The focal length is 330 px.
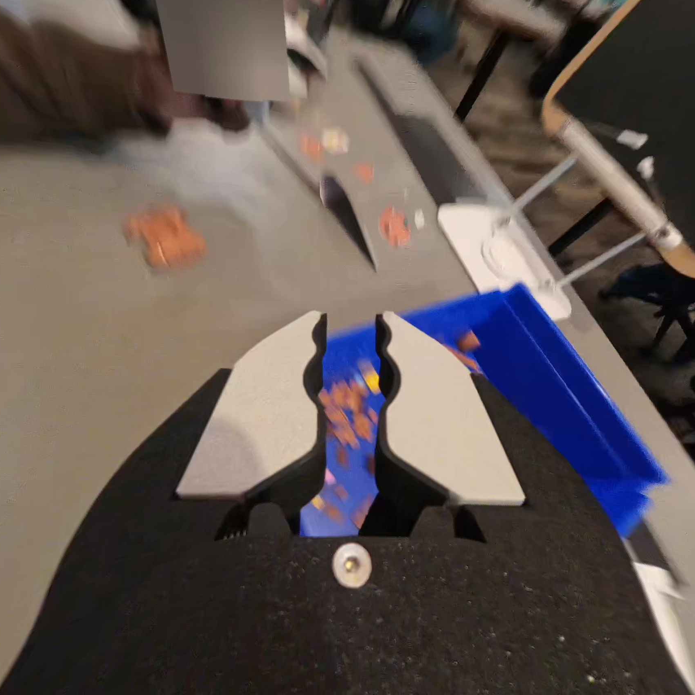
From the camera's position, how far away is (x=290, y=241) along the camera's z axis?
0.40 m

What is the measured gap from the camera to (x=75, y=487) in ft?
0.78

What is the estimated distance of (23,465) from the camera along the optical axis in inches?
9.27

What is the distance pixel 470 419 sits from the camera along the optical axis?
8.0 centimetres

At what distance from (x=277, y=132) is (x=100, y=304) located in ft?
1.17

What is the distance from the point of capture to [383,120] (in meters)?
0.60

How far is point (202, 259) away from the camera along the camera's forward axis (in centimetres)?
35.1

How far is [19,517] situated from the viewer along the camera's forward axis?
8.82 inches

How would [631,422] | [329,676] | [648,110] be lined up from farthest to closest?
[631,422]
[648,110]
[329,676]

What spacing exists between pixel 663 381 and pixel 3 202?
102.15 inches

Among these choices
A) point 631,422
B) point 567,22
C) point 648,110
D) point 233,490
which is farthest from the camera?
point 567,22

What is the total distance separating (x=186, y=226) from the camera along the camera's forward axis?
36.3 cm

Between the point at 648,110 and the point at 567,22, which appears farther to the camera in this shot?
the point at 567,22

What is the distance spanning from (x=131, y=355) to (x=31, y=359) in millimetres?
67

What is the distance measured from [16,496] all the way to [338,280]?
32.6cm

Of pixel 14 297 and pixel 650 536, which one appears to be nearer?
pixel 14 297

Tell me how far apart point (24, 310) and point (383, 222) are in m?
0.38

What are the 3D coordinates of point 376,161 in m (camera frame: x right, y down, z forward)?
(0.049, -0.311, 0.533)

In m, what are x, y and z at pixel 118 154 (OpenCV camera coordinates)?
(-0.268, -0.228, 0.382)

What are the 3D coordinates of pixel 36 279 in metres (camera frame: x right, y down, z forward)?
(-0.274, -0.061, 0.292)

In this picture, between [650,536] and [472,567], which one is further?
[650,536]

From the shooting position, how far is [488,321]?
37.3 cm

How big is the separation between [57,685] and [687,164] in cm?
55.6
